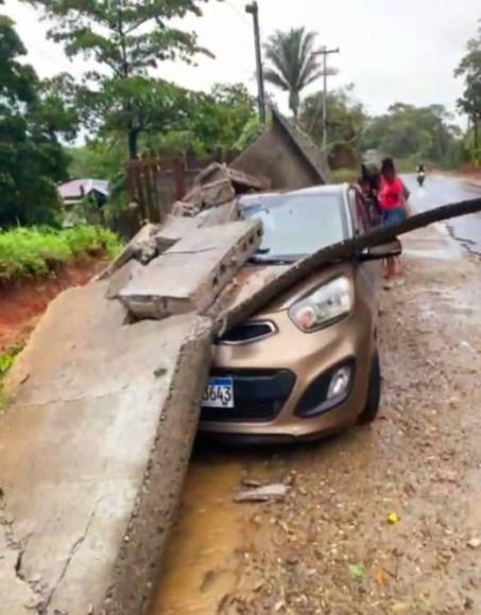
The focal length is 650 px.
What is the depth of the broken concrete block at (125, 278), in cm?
467.6
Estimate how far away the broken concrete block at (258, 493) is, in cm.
352.0
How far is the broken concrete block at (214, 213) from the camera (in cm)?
550.8
